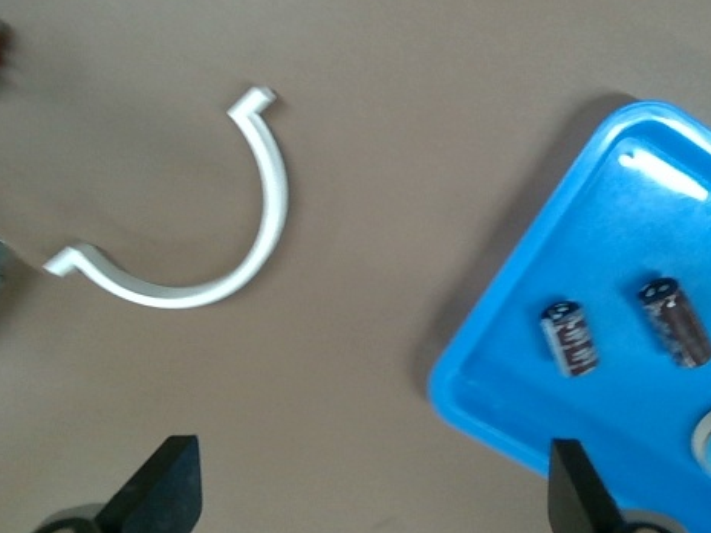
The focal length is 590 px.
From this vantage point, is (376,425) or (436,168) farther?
(376,425)

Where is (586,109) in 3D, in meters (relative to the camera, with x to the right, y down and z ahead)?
(0.154, -0.105, 0.380)

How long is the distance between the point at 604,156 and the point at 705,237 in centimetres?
9.7

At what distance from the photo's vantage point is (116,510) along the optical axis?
12.3cm

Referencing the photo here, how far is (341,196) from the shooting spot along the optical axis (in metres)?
0.416

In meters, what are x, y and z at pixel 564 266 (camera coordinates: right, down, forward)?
(0.150, 0.000, 0.412)

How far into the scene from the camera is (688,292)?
0.408 meters

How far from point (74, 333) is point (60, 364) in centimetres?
3.0

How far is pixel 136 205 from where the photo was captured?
0.435m

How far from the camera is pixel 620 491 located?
445mm

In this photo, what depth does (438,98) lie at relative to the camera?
1.276 feet

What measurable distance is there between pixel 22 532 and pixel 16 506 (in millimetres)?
26

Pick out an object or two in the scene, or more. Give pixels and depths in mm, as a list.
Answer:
- tray (499, 387): 446 mm
- capacitors (568, 336): 398 mm

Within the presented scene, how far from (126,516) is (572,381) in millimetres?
382

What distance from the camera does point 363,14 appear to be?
1.243ft

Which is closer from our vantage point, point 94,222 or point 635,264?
point 635,264

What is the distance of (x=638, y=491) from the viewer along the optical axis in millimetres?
449

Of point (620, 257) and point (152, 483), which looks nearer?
point (152, 483)
